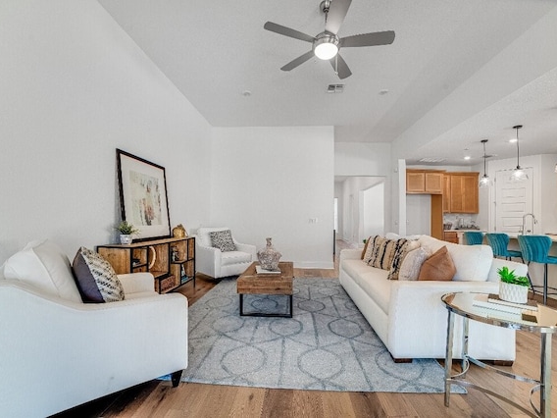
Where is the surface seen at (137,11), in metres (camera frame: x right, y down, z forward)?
(-1.35, -1.90, 2.73)

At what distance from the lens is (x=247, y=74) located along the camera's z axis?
3880 mm

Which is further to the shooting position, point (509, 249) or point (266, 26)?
point (509, 249)

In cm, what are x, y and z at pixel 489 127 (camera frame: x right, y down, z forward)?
(311, -121, 424)

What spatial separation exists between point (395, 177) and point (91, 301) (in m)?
6.59

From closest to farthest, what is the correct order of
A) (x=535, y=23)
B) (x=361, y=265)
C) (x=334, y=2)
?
(x=334, y=2), (x=535, y=23), (x=361, y=265)

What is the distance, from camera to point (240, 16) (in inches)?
108

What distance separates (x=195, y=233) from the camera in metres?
5.26

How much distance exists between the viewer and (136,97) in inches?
133

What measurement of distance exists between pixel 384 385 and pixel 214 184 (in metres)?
5.11

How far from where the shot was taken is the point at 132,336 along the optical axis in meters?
1.62

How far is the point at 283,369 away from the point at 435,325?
3.91 ft

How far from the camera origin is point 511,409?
174cm

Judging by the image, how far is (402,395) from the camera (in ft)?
6.01

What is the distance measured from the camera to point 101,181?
9.24 ft

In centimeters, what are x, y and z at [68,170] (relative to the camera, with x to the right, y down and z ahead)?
(-178, -33, 239)

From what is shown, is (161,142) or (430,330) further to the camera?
(161,142)

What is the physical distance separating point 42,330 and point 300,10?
120 inches

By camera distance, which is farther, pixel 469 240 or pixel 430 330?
pixel 469 240

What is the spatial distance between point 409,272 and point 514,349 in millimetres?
872

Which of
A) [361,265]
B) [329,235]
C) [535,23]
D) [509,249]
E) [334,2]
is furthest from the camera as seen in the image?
[329,235]

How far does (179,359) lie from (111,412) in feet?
1.43

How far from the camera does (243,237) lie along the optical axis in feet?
20.4
